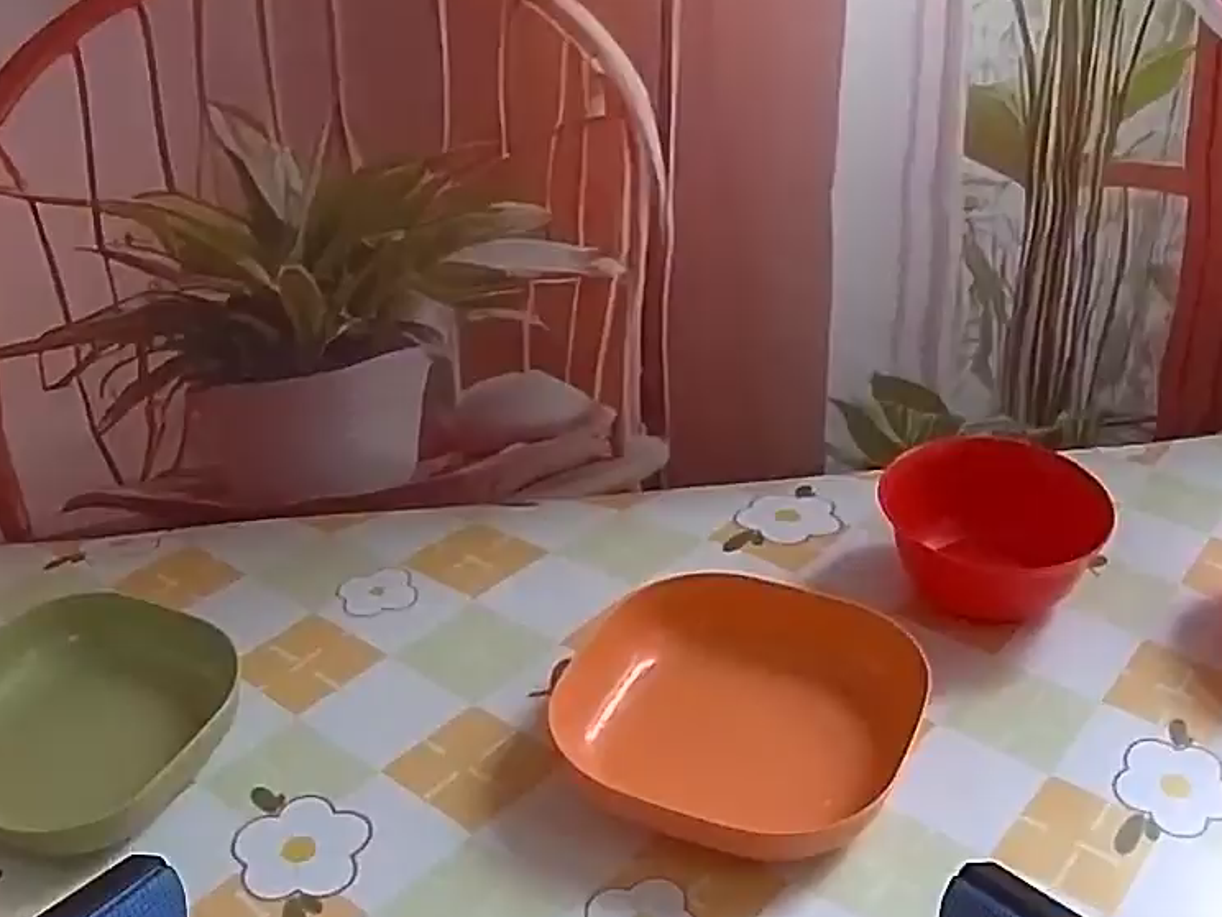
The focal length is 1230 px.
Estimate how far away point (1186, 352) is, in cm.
86.5
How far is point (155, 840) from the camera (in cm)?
50.3
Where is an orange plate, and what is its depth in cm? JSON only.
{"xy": [728, 712], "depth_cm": 54.4}
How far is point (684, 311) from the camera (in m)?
0.76
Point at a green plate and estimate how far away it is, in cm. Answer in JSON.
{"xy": [81, 712], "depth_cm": 56.6}
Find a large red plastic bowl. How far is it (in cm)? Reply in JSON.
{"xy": [992, 526], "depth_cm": 63.2}
